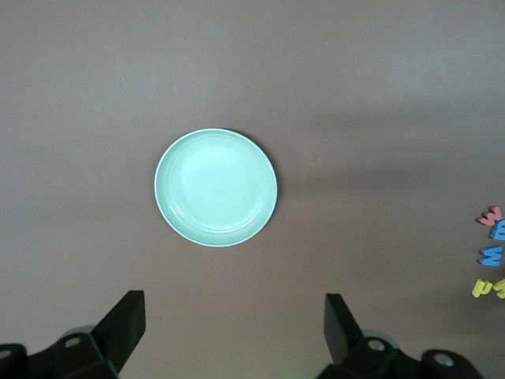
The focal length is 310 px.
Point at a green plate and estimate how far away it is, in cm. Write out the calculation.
Pixel: (216, 183)
Edge pixels: (155, 187), (276, 187)
Apparent size = 276 - 155 = 121 px
True size ≈ 19.9 cm
Depth = focal length × true size / apparent size = 310 × 19.9 / 121 = 51.0 cm
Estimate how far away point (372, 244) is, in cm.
54.7
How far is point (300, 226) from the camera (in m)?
0.540
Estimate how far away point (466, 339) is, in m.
0.602
